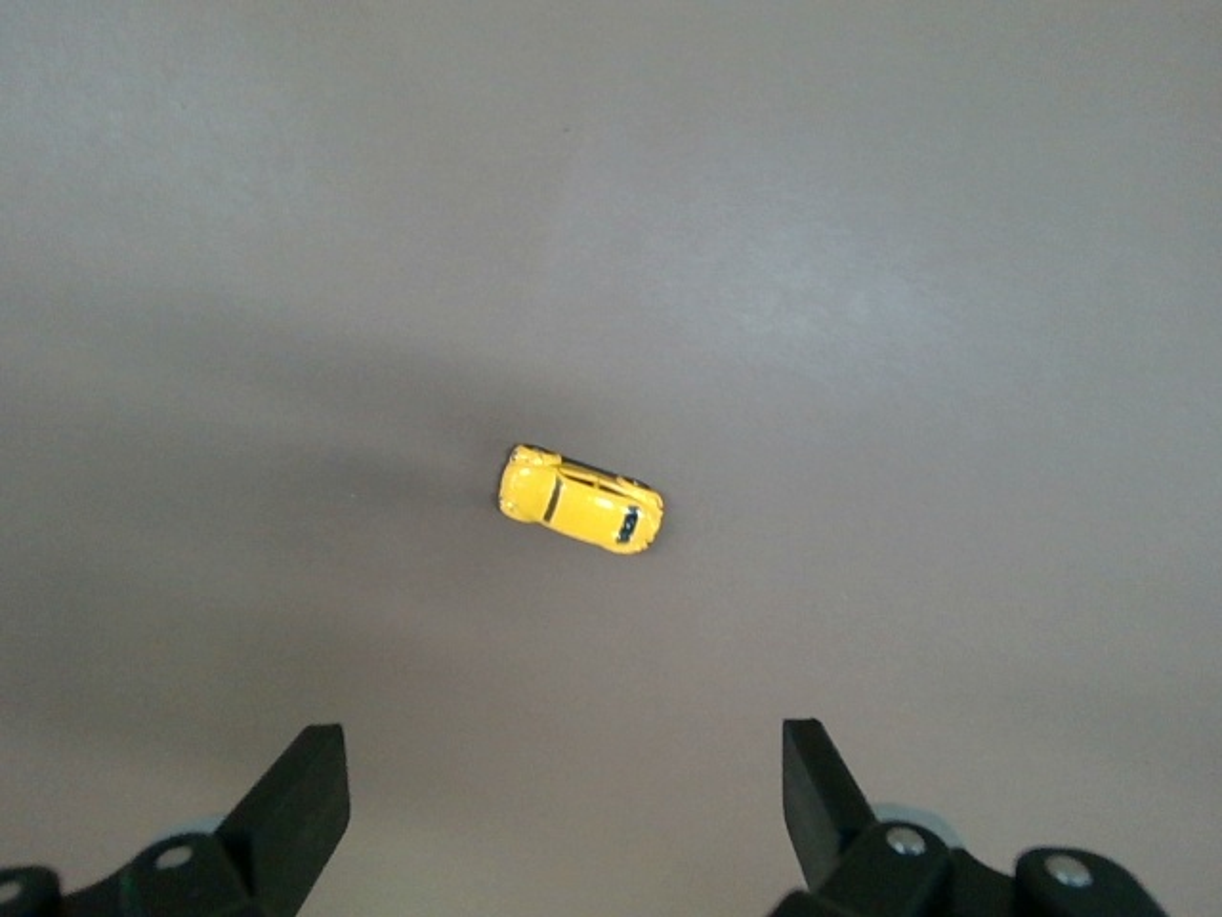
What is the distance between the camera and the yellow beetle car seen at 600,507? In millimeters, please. That's 459 millimeters.
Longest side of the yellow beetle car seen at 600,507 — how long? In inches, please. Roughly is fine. I make the yellow beetle car seen at 600,507 about 4 inches.
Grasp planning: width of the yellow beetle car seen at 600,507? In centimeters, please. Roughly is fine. Looks like 4 centimeters.
